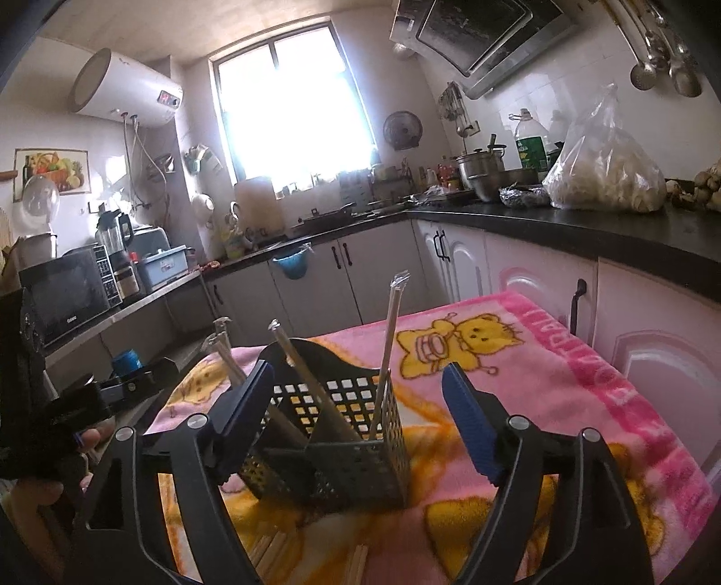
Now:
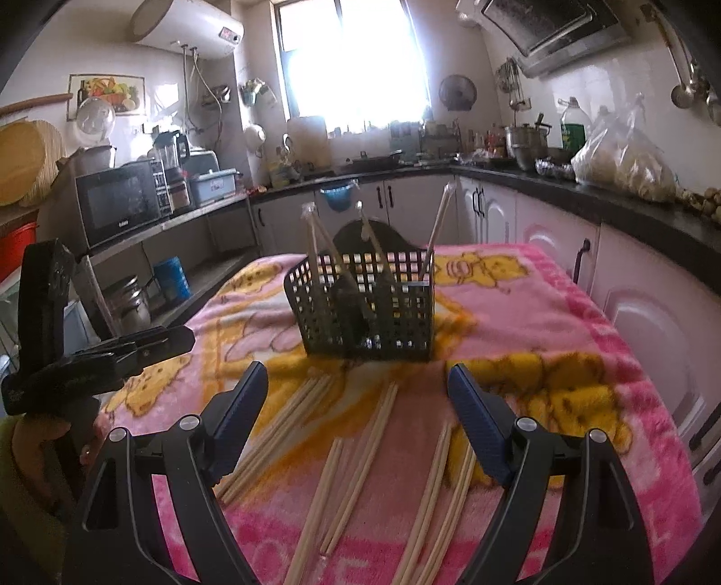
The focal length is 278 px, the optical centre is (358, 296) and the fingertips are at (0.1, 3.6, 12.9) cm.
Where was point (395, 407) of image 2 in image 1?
[367, 573]
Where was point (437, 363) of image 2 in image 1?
[415, 512]
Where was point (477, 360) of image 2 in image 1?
[468, 501]
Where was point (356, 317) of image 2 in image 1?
[302, 467]
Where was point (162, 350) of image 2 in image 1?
out of view
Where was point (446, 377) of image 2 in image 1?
[429, 529]
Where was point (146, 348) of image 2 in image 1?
out of view
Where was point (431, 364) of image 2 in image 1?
[408, 514]
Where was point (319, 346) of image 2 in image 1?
[269, 490]
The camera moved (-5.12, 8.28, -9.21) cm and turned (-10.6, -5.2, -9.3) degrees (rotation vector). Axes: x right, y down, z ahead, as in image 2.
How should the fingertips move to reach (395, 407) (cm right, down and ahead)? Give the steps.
Match in image 1: (367, 573)
Lens distortion: too large to triangulate
Estimated depth ≈ 27.1 cm
Right of the camera ≈ 3.9 cm
Down from the camera ≈ 11.6 cm
Offset = (right, down, depth) - fingertips = (3.9, 11.6, 27.1) - (0.1, 3.6, 12.9) = (3.8, 8.0, 14.2) cm
If I closed now, would that point be between the fingertips? no
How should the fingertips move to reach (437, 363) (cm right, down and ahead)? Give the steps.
Match in image 1: (415, 512)
Lens distortion: too large to triangulate
Estimated depth ≈ 30.2 cm
Right of the camera ≈ 9.0 cm
Down from the camera ≈ 7.7 cm
Offset = (right, down, depth) - fingertips = (9.0, 7.7, 30.2) - (0.1, 3.6, 12.9) = (8.9, 4.1, 17.3) cm
If I closed now, would that point be between the fingertips? no
